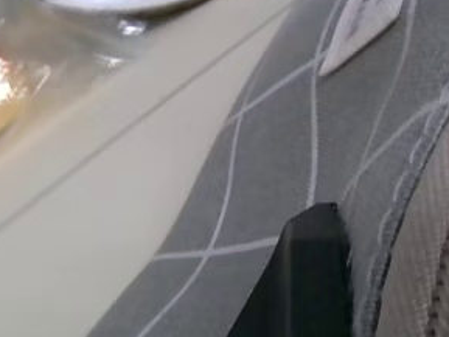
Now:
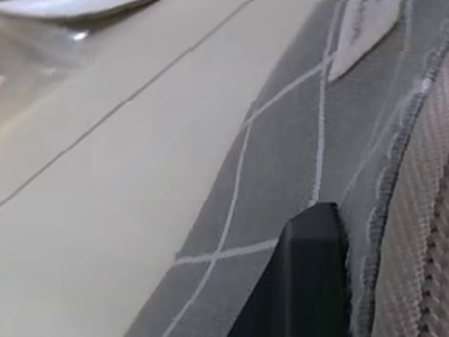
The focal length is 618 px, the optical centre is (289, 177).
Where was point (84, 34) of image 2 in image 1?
[141, 28]
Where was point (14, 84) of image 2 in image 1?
[72, 73]
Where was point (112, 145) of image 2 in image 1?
[184, 114]
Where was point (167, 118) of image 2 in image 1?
[238, 88]
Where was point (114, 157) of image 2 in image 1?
[187, 123]
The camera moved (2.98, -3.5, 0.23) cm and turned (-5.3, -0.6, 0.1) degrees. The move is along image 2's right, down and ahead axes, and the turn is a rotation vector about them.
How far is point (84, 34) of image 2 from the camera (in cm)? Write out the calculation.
In image 1: (141, 28)
Lens distortion: small
Without the rotation = (141, 28) rotated by (5.3, 0.6, -0.1) degrees = (144, -33)
Shift in y = -33 - 34 = -67 px
Pixels from centre = -33 - 177 = -210 px
Depth = (focal length · move down - pixels from centre · move ahead) / shift = (618 · (-3.5) - (-210) · 0.23) / (-67) = (-2163 - (-48.3)) / (-67) = -2114.7 / (-67) = 31.6 cm
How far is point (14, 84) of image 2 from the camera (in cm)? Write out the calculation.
In image 1: (72, 73)
Lens distortion: small
Without the rotation = (72, 73) rotated by (5.3, 0.6, -0.1) degrees = (75, 14)
Shift in y = 14 - 84 = -70 px
Pixels from centre = 14 - 177 = -163 px
Depth = (focal length · move down - pixels from centre · move ahead) / shift = (618 · (-3.5) - (-163) · 0.23) / (-70) = (-2163 - (-37.49)) / (-70) = -2125.51 / (-70) = 30.4 cm
